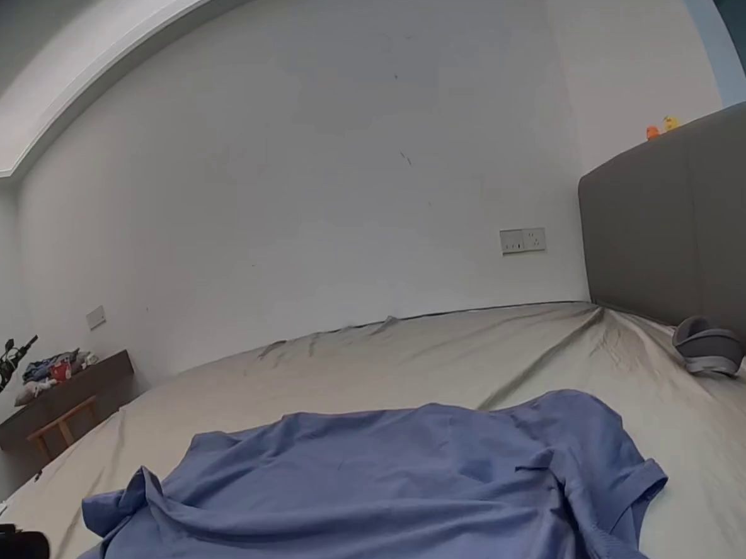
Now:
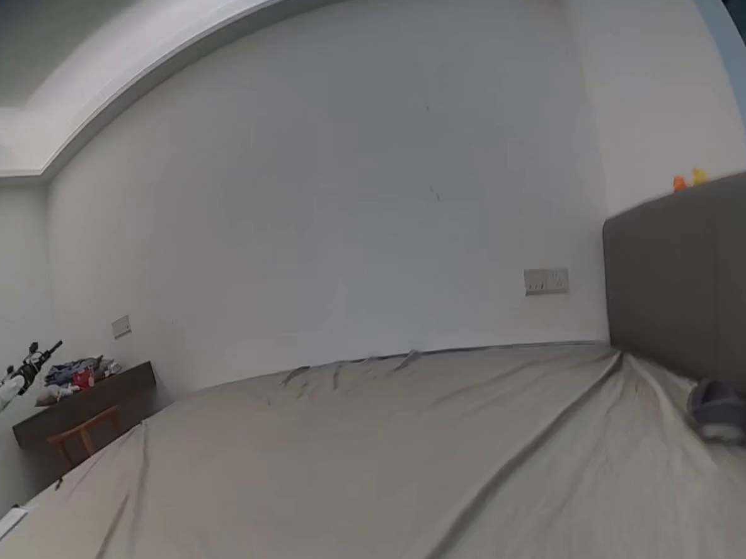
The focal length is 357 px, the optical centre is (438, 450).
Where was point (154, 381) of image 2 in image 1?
[131, 369]
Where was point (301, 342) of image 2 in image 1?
[276, 316]
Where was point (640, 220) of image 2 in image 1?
[615, 173]
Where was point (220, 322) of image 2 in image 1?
[194, 303]
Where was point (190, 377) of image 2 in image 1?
[167, 362]
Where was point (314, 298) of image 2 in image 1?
[287, 271]
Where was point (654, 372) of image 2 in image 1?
[636, 321]
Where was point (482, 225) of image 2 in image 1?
[455, 187]
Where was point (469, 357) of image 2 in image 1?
[446, 318]
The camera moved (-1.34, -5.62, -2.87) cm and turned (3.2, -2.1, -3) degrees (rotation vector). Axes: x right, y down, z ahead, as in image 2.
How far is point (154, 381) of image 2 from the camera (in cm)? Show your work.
In image 1: (131, 369)
Lens distortion: too large to triangulate
Estimated depth ≈ 153.4 cm
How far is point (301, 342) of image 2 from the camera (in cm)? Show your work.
In image 1: (276, 316)
Lens distortion: too large to triangulate
Estimated depth ≈ 142.7 cm
